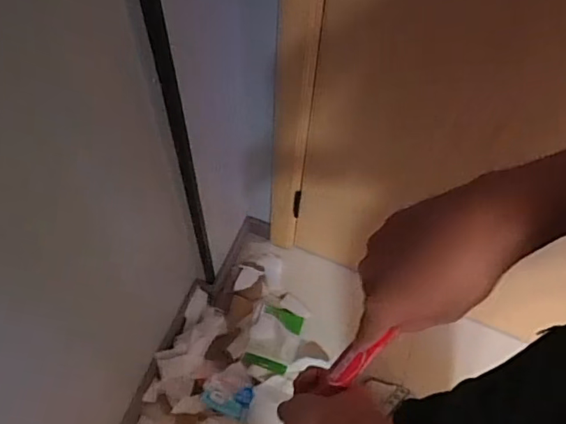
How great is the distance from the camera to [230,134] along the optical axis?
109.2cm

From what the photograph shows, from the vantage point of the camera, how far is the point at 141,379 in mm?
1228

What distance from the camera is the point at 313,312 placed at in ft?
4.514

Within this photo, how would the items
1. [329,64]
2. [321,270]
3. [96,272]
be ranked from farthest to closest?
[321,270] > [96,272] > [329,64]

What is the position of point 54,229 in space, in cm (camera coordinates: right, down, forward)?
(-49.2, 3.7, 105.8)

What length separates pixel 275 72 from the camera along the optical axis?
0.959 metres

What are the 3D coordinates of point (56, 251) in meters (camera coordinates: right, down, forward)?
(-0.503, 0.088, 1.091)

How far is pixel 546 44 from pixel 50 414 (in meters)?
1.244

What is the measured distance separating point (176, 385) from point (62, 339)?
29.7 centimetres

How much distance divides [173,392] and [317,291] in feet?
1.543

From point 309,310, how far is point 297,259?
6.44 inches

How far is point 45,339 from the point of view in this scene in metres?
1.154

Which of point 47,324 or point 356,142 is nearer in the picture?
point 356,142

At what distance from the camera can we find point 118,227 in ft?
3.609

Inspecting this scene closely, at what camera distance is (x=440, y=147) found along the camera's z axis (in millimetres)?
1005

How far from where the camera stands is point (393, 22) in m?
0.809

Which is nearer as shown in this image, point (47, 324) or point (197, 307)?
point (47, 324)

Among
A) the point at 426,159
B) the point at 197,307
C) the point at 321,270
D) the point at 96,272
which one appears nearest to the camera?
the point at 426,159

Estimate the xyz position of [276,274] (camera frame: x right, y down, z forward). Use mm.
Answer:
(-19, 178, 1437)

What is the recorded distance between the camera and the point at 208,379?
1.240 m

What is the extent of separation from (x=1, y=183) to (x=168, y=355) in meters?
0.573

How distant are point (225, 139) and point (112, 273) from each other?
0.413m
